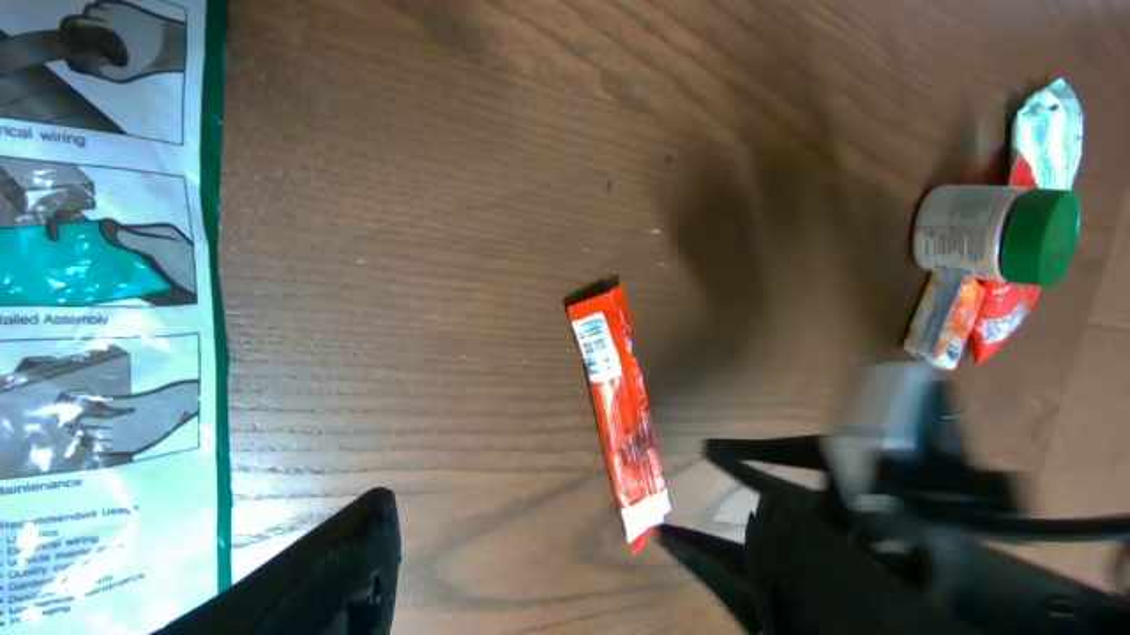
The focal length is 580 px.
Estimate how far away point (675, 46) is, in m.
0.270
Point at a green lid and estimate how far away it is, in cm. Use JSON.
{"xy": [1042, 226], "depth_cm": 36.4}
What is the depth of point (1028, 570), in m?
0.211
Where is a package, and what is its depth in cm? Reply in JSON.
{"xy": [597, 302], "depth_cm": 27.4}
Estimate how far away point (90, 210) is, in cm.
15.1
